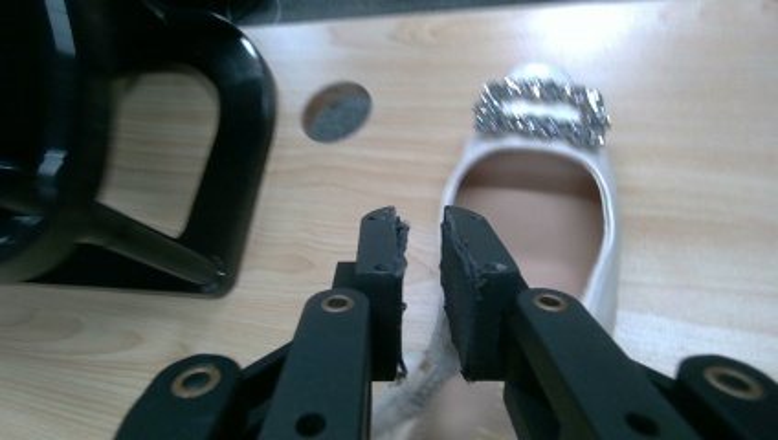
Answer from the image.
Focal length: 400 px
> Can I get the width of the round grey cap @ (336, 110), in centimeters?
approx. 4.9 centimeters
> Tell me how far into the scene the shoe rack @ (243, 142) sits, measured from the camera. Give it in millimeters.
approx. 259 millimeters
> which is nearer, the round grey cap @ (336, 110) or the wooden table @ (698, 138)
the wooden table
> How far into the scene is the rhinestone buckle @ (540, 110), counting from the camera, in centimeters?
approx. 18.8 centimeters
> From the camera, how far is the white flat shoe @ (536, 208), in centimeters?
approx. 20.2 centimeters
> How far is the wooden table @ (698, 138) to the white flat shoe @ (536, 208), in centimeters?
approx. 8.6 centimeters
